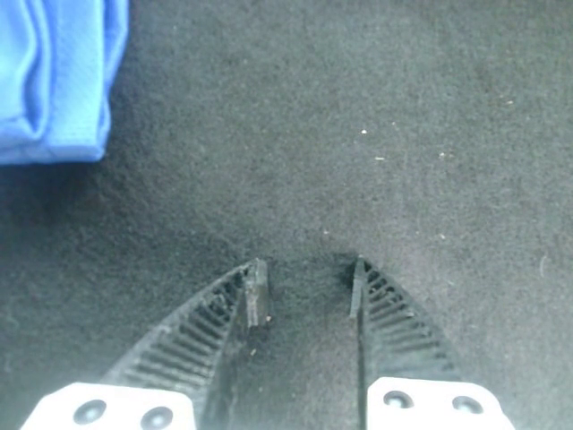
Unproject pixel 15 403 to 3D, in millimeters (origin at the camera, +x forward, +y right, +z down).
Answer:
(120, -85, 57)

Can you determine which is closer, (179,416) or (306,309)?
(179,416)

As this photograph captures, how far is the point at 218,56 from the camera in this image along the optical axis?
12.0 centimetres

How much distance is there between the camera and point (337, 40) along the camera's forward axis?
0.122m

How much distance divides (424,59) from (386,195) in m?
0.043

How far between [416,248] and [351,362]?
0.137 ft

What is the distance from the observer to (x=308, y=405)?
12.9cm

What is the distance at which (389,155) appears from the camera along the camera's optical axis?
124 millimetres

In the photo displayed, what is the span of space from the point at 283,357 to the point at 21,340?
0.259ft

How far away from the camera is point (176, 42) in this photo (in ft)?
0.389

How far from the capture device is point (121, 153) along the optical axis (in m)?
0.119

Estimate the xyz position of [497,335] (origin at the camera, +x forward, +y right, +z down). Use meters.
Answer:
(0.128, 0.063, 0.038)

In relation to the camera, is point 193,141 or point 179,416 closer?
point 179,416

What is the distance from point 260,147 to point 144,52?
43 millimetres

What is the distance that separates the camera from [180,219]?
0.124 m

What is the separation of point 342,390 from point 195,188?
7.9 cm

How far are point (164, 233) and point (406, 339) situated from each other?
77mm

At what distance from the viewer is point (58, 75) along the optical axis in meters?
0.100

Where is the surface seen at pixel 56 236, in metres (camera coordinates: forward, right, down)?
(0.122, -0.072, 0.006)

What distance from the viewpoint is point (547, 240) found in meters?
0.128
